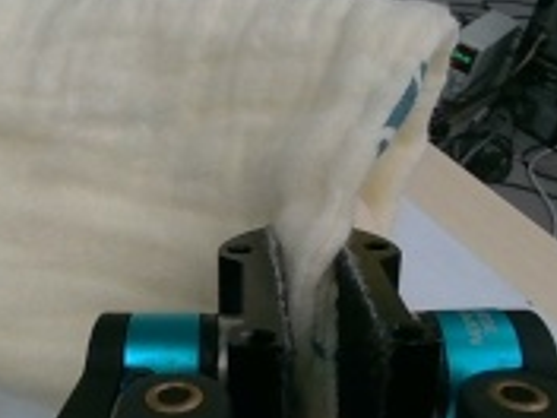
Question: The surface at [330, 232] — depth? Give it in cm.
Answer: 10.2 cm

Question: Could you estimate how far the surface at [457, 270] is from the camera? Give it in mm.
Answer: 362 mm

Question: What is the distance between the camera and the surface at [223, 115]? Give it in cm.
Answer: 12.3 cm

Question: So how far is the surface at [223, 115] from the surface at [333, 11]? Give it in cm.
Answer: 2.6 cm

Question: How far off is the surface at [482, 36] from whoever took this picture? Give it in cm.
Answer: 163.2 cm

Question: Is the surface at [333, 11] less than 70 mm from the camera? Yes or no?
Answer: no

